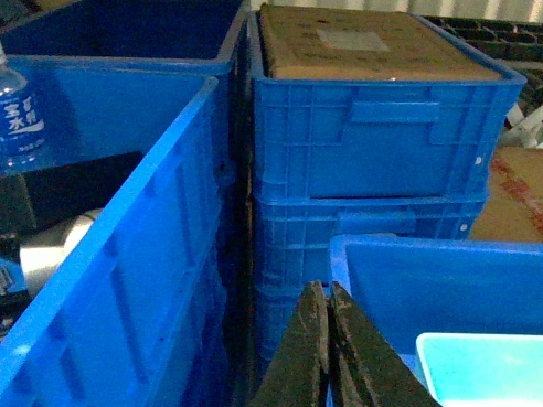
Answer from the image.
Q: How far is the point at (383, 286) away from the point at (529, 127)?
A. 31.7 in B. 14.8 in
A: A.
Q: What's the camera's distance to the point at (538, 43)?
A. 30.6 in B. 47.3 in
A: B.
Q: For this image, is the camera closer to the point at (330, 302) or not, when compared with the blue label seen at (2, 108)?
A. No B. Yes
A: B.
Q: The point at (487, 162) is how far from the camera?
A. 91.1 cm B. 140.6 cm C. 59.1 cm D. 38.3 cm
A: C.
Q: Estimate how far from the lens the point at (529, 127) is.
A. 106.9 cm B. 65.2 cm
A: A.
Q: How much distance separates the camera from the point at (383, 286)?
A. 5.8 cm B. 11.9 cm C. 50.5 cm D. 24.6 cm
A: C.
